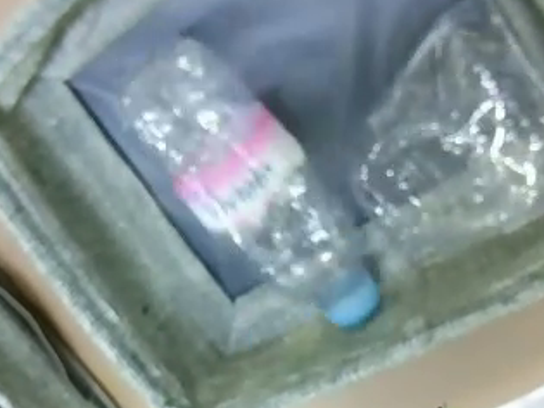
Say whether the spot at (389, 331) sits closer to the lens than the spot at (137, 241) does. Reply YES or NO.
Answer:
YES
what depth is the spot at (171, 137) at
Answer:
About 30.6 centimetres
I want to know how far the spot at (128, 21) is from the camera.
Answer:
About 31.4 centimetres
What's the distance to the spot at (392, 161) from the camera position?
Answer:
About 33.0 centimetres
